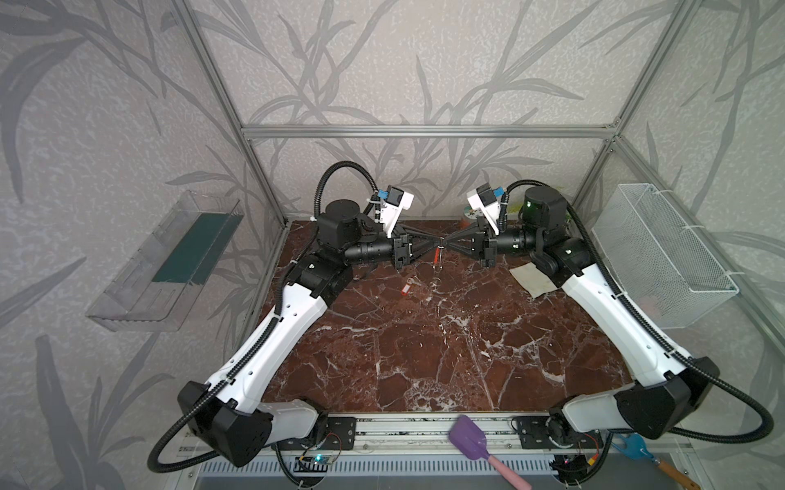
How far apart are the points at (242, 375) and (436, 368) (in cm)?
57.2
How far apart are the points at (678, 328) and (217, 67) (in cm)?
137.6
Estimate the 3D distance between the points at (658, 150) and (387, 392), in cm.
100.8
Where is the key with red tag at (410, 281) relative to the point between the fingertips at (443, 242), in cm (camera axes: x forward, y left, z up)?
43.8, 7.1, -13.3
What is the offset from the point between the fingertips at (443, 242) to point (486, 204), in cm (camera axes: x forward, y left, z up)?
-6.1, -7.2, 6.9
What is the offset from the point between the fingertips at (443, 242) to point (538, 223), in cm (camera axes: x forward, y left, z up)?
-7.5, -16.3, 3.3
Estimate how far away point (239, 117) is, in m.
0.93
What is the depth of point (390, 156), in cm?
106.5
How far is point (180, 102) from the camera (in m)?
0.75
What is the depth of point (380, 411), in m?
0.79
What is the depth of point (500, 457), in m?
0.72
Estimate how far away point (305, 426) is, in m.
0.62
